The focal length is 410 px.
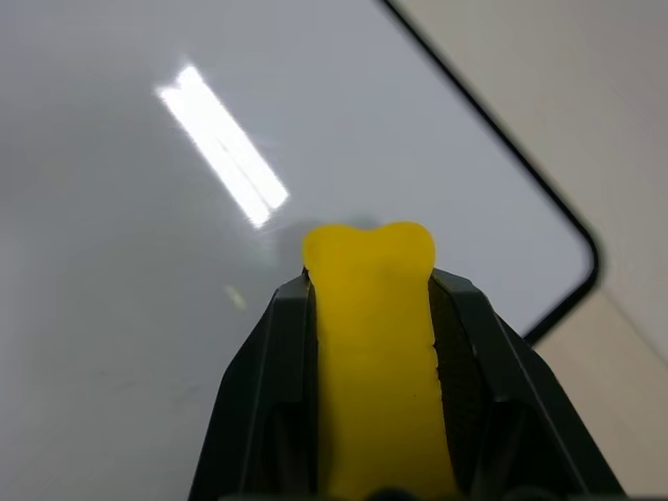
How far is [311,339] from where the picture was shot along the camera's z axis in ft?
0.251

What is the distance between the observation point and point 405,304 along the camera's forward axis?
8.9 centimetres

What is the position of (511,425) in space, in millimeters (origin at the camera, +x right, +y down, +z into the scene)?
(28, 27, 63)

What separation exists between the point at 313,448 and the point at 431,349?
0.104ft

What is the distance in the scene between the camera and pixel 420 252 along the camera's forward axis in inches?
3.83

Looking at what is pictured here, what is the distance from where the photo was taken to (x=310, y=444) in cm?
6.6

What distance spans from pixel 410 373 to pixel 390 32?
0.327 feet

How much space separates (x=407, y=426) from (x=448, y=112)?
88 millimetres

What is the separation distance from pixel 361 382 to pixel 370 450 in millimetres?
12

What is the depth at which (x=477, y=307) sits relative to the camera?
7.7cm

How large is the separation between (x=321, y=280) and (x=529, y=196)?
0.068 metres

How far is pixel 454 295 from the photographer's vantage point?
3.14 inches

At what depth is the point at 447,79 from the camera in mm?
123

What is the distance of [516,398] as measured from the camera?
0.202 feet

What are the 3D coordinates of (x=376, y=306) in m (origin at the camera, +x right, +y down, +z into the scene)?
(0.010, 0.012, 0.089)

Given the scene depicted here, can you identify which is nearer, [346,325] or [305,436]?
[305,436]

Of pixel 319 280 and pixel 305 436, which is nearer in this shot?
pixel 305 436

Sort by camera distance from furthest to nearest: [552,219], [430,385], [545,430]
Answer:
1. [552,219]
2. [430,385]
3. [545,430]

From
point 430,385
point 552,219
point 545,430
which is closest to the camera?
point 545,430

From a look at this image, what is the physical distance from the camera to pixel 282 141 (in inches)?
4.68

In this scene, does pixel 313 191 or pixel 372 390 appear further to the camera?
pixel 313 191

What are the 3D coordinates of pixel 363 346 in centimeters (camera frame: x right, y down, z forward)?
(0.7, 2.0, 8.5)
